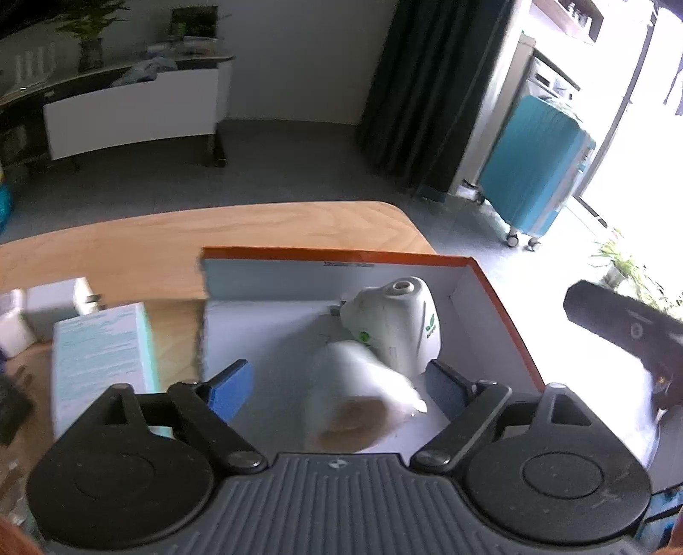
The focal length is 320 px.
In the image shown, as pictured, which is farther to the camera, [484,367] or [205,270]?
[484,367]

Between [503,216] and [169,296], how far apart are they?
1280 millimetres

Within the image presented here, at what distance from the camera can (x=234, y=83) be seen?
3.592ft

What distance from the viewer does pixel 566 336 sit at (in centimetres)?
91.4

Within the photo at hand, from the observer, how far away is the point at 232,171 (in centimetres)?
104.3

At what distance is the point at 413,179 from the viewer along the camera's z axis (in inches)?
44.54

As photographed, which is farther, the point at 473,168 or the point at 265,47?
the point at 473,168

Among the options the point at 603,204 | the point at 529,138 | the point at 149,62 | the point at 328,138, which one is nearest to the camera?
the point at 149,62

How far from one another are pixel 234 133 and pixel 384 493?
148.7 centimetres

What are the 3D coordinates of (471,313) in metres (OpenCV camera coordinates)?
(0.112, 0.017, 0.255)

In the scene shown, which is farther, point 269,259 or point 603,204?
point 603,204

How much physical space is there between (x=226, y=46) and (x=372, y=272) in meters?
1.30

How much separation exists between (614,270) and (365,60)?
1.60 meters

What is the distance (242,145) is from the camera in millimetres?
1183

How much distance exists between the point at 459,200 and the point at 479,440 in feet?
4.63

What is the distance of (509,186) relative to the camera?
1121mm

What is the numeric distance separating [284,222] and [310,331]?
0.441 ft

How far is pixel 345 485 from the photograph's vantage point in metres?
0.05

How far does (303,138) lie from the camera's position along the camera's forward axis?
1.33m

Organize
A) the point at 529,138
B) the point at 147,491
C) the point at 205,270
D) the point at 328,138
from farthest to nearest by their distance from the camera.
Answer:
the point at 328,138, the point at 529,138, the point at 205,270, the point at 147,491

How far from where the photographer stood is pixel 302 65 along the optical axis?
3.684 ft

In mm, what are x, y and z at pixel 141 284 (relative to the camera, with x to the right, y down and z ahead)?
(-160, -7, 222)

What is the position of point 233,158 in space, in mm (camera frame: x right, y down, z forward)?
(-411, -519, 1105)
